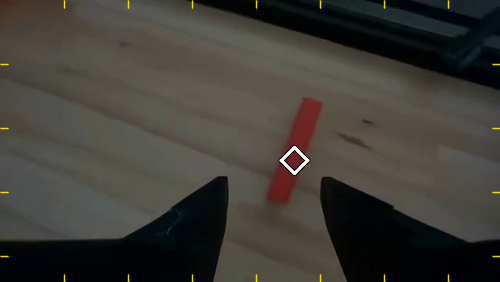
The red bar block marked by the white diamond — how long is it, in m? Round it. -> I'd put the red bar block marked by the white diamond at 0.08 m.
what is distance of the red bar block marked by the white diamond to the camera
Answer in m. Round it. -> 0.17 m from the camera.
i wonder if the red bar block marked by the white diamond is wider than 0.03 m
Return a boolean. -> False
